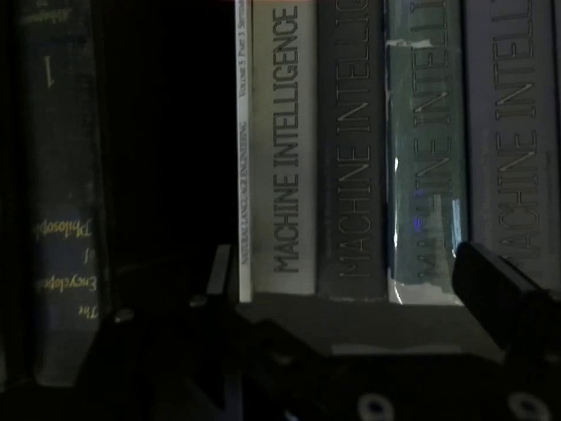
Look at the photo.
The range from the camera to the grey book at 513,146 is 212 mm.
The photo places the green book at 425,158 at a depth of 222 mm.
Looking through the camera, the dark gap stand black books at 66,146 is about 195 mm away.
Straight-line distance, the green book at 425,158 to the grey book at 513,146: 43 mm.
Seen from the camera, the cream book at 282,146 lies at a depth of 242 mm.
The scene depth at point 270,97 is 244 mm.
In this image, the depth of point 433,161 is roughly 221 mm.
